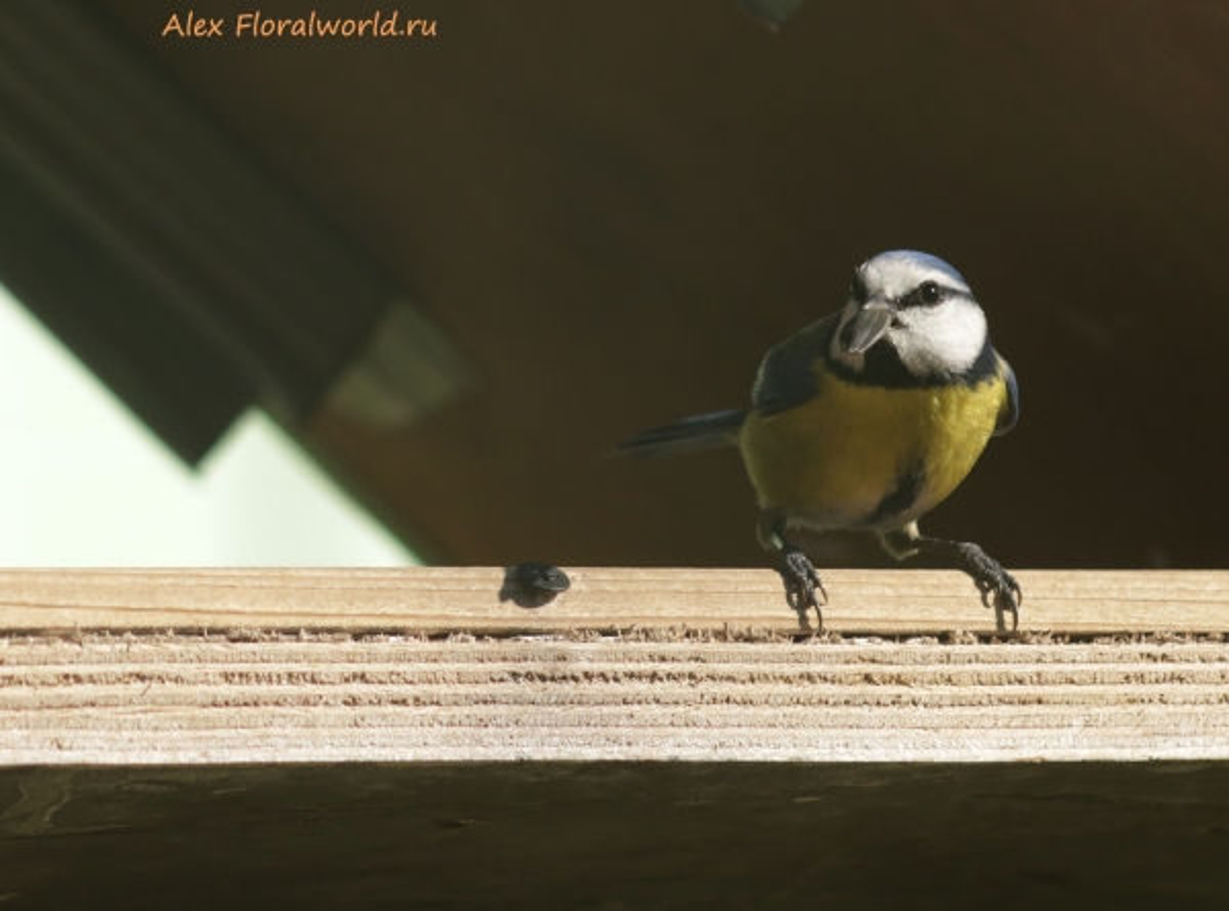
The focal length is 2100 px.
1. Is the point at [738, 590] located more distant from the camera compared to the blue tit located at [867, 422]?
no
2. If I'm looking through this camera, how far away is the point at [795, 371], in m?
0.392 meters
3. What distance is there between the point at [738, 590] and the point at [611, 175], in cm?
15.3 centimeters
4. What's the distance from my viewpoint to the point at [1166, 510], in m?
0.406 meters
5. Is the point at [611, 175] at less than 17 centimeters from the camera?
no
